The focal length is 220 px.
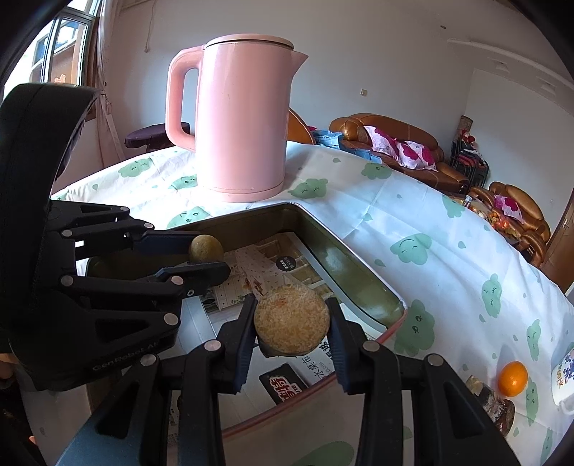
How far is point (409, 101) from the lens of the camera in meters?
2.32

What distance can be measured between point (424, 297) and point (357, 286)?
0.310ft

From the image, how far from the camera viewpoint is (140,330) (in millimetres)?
74

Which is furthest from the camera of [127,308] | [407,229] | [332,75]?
[332,75]

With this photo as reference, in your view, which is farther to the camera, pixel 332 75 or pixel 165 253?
pixel 332 75

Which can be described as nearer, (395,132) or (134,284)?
(134,284)

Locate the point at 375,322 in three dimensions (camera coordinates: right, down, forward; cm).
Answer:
(6.8, 6.0, 15.9)

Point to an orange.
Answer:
[511, 379]

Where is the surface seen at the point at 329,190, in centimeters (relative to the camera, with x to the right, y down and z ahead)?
(6.0, -8.6, 32.3)

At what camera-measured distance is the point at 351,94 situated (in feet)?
7.00

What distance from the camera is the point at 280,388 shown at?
11.9 cm

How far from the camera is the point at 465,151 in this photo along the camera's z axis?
2554mm

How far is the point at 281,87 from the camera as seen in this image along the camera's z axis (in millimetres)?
221

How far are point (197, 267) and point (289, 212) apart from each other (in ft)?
0.38

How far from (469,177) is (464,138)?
0.74m

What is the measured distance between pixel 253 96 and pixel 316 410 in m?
0.30

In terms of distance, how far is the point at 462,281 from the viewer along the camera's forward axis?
0.703ft

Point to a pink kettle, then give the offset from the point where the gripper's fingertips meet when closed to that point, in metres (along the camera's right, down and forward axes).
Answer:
(243, 118), offset (-0.056, -0.189, 0.096)

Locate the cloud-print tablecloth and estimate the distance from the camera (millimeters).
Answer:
(448, 258), 238 millimeters

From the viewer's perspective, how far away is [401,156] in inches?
81.52
